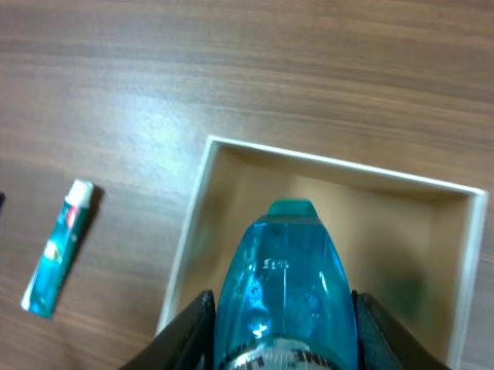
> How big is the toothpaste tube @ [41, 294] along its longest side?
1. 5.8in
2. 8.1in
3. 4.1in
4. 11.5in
1
